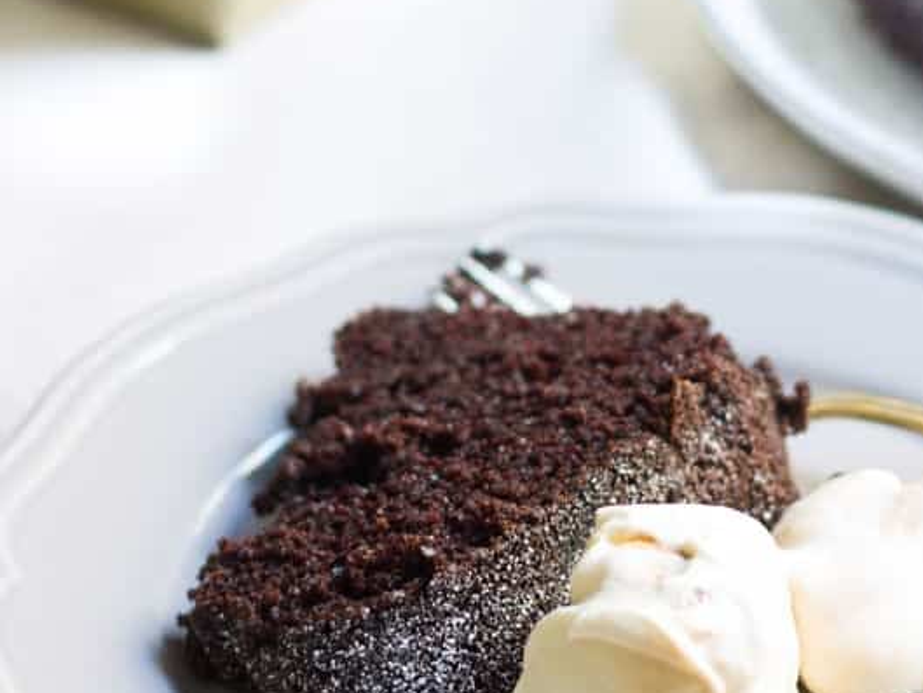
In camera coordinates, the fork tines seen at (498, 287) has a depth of 0.680 metres.
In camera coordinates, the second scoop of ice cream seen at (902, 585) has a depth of 0.596 metres.
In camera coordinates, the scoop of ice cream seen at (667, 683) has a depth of 0.555 metres.
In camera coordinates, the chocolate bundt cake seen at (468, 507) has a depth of 0.601 metres.
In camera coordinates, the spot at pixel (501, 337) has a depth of 0.657 metres.
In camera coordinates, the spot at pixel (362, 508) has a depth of 0.611 metres.
